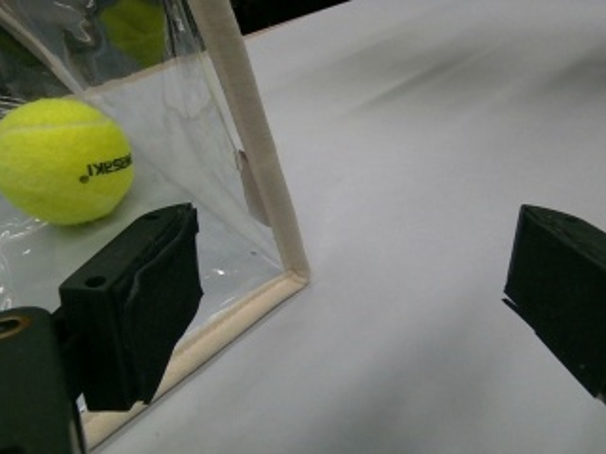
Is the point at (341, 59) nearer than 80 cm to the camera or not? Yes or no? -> Yes.
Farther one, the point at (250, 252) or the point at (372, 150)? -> The point at (372, 150).
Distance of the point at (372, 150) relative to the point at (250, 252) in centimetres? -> 11.3 cm.
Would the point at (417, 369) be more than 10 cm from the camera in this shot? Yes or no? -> Yes.
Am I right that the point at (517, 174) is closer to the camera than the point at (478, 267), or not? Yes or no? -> No.
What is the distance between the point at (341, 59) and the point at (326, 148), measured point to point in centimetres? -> 17.9 cm.
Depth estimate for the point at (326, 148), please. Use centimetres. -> 27.5 cm.
